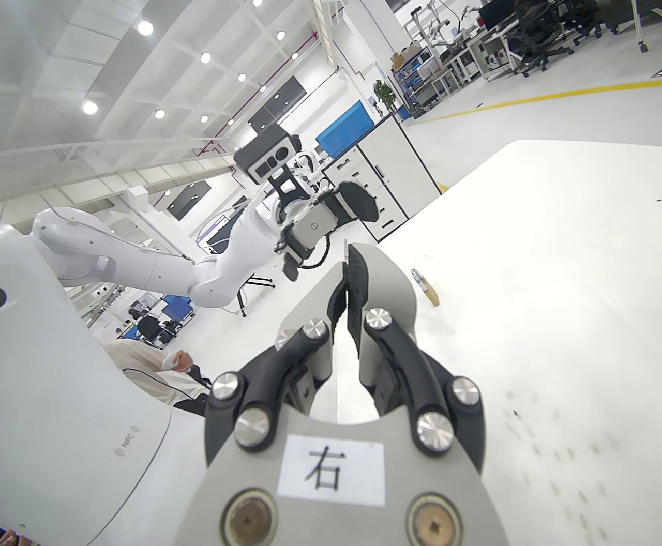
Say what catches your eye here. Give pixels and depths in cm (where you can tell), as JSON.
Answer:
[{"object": "small brass padlock", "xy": [426, 287], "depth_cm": 39.2}, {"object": "key", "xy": [344, 250]}]

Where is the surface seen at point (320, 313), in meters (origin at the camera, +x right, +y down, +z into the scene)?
(-0.006, 0.019, 0.098)

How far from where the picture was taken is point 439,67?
16.009 ft

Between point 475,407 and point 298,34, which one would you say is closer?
point 475,407

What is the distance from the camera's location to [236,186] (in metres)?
5.803

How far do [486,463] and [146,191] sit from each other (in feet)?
18.886

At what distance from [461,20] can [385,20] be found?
144.5 centimetres

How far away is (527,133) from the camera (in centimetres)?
216.7

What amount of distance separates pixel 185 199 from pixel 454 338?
6695 millimetres

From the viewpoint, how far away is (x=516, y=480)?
0.184 meters

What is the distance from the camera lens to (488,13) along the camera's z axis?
3.376 metres

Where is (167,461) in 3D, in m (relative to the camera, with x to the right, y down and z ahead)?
(-0.229, 0.267, 0.311)

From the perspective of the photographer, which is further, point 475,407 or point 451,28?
point 451,28

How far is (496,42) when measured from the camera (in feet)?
12.299

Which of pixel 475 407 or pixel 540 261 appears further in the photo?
pixel 540 261

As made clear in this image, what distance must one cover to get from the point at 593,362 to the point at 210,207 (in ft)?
21.522

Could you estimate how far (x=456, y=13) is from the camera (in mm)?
4572

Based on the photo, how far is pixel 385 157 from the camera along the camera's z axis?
2216 millimetres
